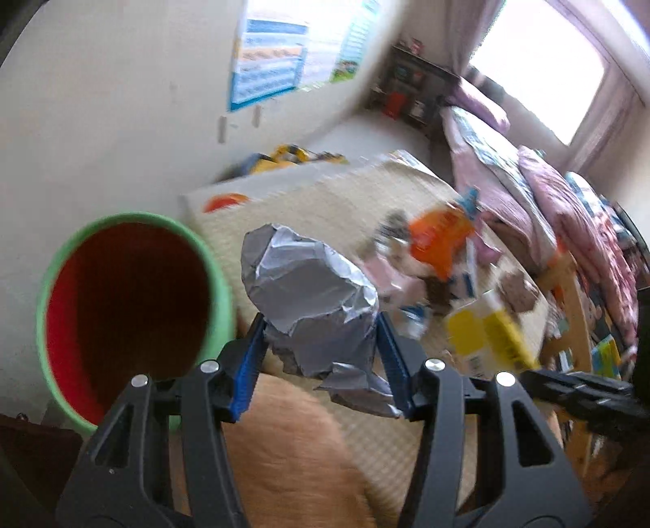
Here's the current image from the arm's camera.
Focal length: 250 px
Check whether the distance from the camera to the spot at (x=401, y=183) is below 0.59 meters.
Yes.
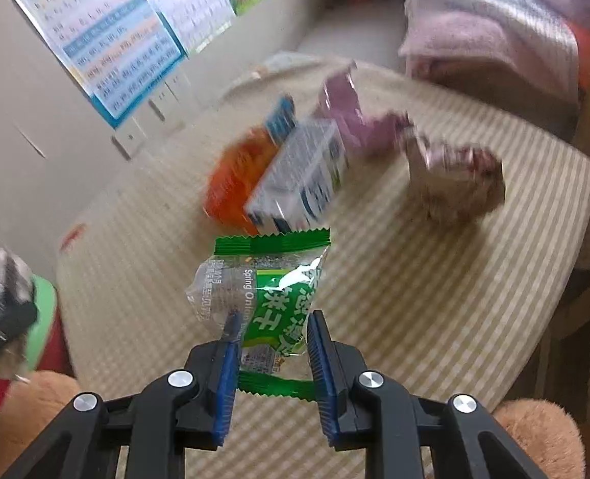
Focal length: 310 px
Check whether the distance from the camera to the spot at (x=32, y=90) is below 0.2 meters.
No.
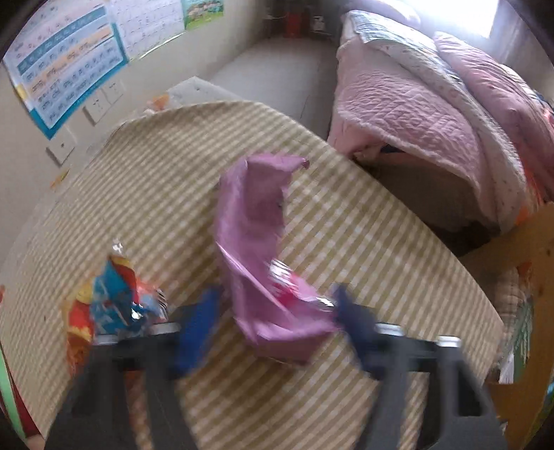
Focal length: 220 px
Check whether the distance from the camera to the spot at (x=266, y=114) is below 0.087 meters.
No.
